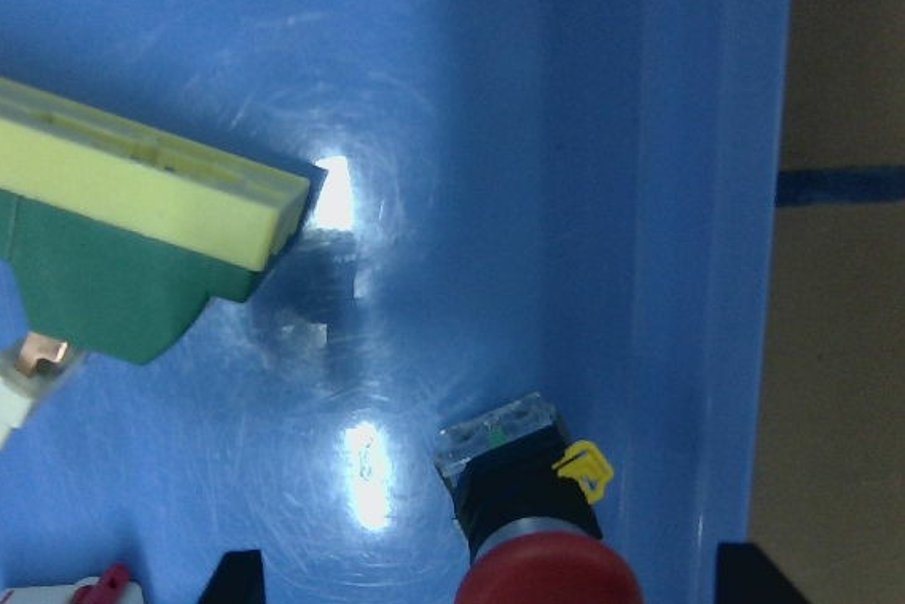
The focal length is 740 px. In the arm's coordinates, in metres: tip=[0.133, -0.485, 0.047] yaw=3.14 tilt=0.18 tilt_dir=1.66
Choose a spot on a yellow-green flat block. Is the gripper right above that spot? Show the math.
Yellow-green flat block: pixel (104, 200)
Where the gripper would land: (483, 562)
Offset right in the picture ≈ -0.072 m
Offset up in the picture ≈ 0.080 m
Picture right, in the arm's axes = (cos(yaw), sin(yaw)) = (cos(3.14), sin(3.14)) = (-1.000, 0.002)
Picture up, in the arm's axes = (-sin(yaw), cos(yaw)) = (-0.002, -1.000)
Move = offset right * picture right + offset up * picture up = -0.072 * (-1.000, 0.002) + 0.080 * (-0.002, -1.000) = (0.072, -0.080) m
Target = tip + move = (0.133, -0.485) + (0.072, -0.080) = (0.205, -0.565) m
Distance to move = sqrt(0.072^2 + (-0.080)^2) = 0.108 m
Lined up (within 0.02 m)? 0.108 >= 0.02, so no
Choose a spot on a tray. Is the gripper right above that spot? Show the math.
Tray: pixel (550, 104)
Where the gripper would land: (483, 562)
Offset right in the picture ≈ 0.019 m
Offset up in the picture ≈ 0.096 m
Picture right, in the arm's axes = (cos(yaw), sin(yaw)) = (cos(3.14), sin(3.14)) = (-1.000, 0.002)
Picture up, in the arm's axes = (-sin(yaw), cos(yaw)) = (-0.002, -1.000)
Move = offset right * picture right + offset up * picture up = 0.019 * (-1.000, 0.002) + 0.096 * (-0.002, -1.000) = (-0.019, -0.096) m
Target = tip + move = (0.133, -0.485) + (-0.019, -0.096) = (0.114, -0.581) m
Distance to move = sqrt((-0.019)^2 + (-0.096)^2) = 0.098 m
Lined up (within 0.02 m)? 0.098 >= 0.02, so no
